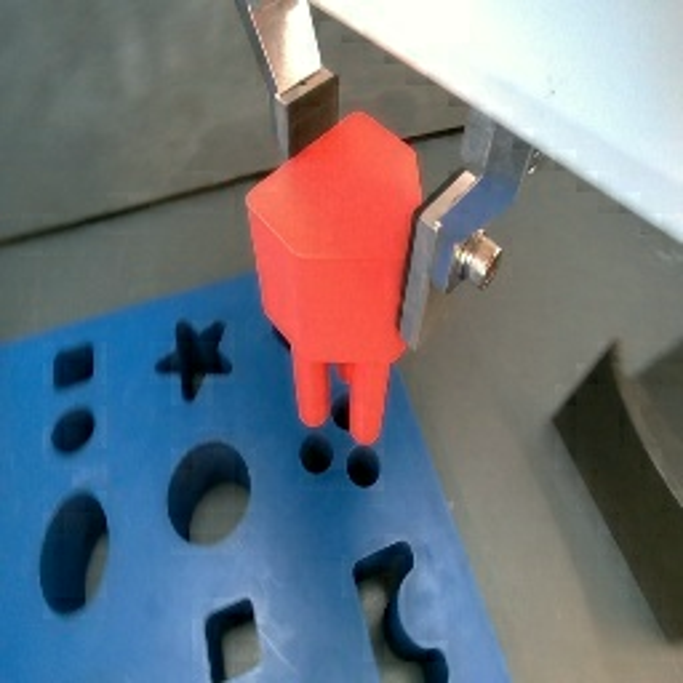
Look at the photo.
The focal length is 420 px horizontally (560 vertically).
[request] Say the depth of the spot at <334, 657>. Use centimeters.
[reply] From where the picture was taken, the spot at <334, 657> is about 19.0 centimeters away.
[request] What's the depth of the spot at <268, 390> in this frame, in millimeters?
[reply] The spot at <268, 390> is at a depth of 248 millimeters.
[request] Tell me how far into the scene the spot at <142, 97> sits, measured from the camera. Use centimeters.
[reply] From where the picture was taken, the spot at <142, 97> is about 35.7 centimeters away.
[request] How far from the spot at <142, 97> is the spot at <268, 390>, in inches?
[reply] A string stretched from the spot at <268, 390> to the spot at <142, 97> would measure 9.6 inches.
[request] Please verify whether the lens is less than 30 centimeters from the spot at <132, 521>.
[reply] yes
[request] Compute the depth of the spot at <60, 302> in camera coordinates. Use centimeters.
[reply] The spot at <60, 302> appears at a camera distance of 32.9 centimeters.
